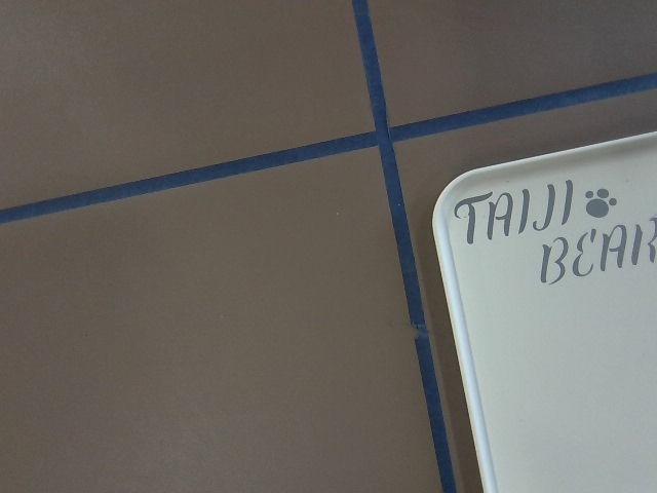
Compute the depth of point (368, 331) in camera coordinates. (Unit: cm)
33.4
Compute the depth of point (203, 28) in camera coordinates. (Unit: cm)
32.3
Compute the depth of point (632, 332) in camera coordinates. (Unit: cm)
31.8
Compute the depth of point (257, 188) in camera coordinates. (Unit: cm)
33.1
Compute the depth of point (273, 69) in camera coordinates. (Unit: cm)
32.2
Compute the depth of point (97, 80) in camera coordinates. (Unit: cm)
33.1
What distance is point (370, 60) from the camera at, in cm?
31.7
